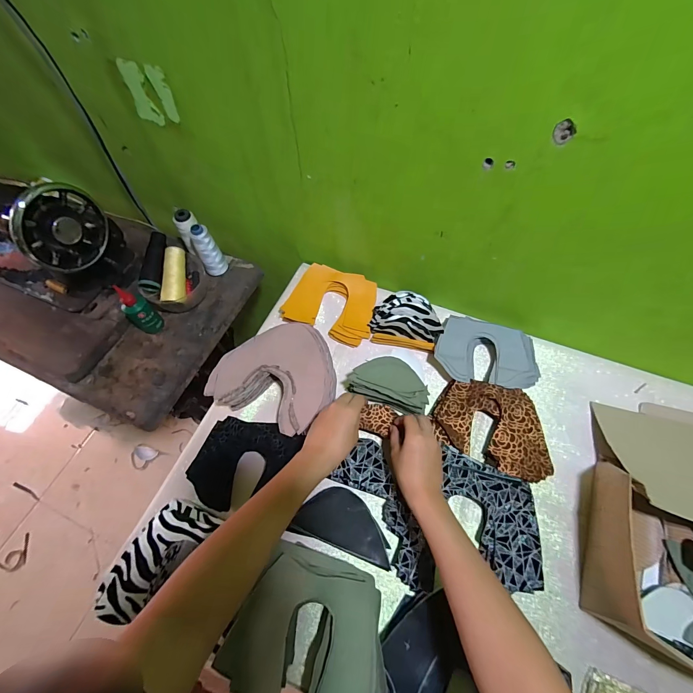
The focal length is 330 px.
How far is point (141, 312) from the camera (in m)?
0.58
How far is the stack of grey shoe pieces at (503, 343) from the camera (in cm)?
57.1
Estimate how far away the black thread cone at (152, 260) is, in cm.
62.7
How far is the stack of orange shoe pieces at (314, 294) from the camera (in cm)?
62.8
